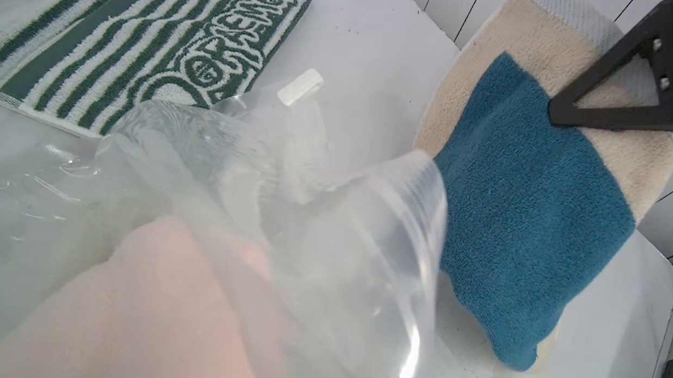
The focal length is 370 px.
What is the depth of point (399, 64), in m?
0.509
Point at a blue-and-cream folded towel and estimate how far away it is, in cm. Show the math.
Position in the image: (521, 214)
Endpoints: (433, 98), (624, 242)
Size in the image = √((624 - 433)² + (242 - 98)²) = 239 px
Physical size ≈ 17.9 cm
Distance from the camera = focal length · physical size / size in the image = 370 · 17.9 / 239 = 27.7 cm
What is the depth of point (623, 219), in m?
0.240
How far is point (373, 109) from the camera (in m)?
0.439
